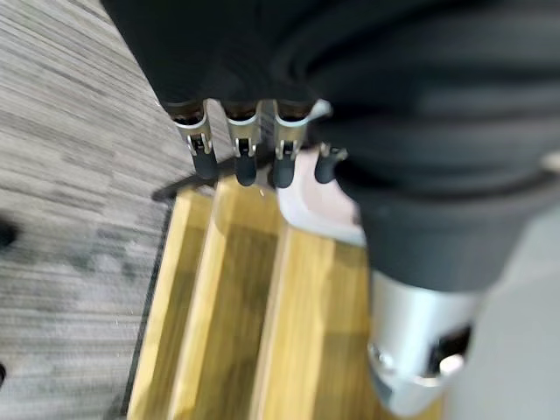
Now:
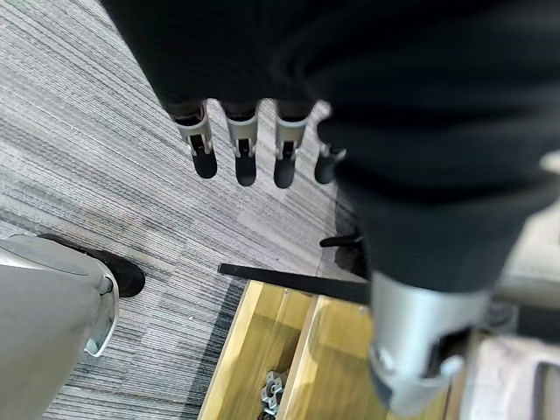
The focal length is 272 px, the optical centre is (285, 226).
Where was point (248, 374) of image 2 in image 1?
[191, 276]
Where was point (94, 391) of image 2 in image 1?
[52, 312]
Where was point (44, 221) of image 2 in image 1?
out of view
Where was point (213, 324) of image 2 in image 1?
[156, 246]
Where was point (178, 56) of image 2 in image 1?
on the gripper
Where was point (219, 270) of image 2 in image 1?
[152, 198]
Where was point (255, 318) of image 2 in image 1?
[190, 230]
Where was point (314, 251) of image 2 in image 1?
hidden
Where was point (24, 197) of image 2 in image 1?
out of view
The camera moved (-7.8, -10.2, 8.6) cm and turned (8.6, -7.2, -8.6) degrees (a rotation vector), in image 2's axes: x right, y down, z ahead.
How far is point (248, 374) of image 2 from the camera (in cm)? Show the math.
Match in image 1: (191, 276)
Lens distortion: small
With the camera's turn undone = (191, 276) rotated by (-8.6, 7.2, 8.6) degrees = (216, 305)
Disparity in y = 305 − 374 = -69 px
Pixels from centre = 305 − 226 = 79 px
Depth = (focal length × move down − pixels from centre × move ahead) ÷ disparity = (272 × (-10.2) − 79 × 8.6) ÷ (-69) = (-2774.4 − 679.4) ÷ (-69) = -3453.8 ÷ (-69) = 50.1 cm
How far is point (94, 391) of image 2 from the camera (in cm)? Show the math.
Match in image 1: (52, 312)
Lens distortion: small
With the camera's turn undone = (52, 312) rotated by (-8.6, 7.2, 8.6) degrees = (84, 316)
Disparity in y = 316 − 391 = -75 px
Pixels from centre = 316 − 226 = 90 px
Depth = (focal length × move down − pixels from centre × move ahead) ÷ disparity = (272 × (-10.2) − 90 × 8.6) ÷ (-75) = (-2774.4 − 774) ÷ (-75) = -3548.4 ÷ (-75) = 47.3 cm
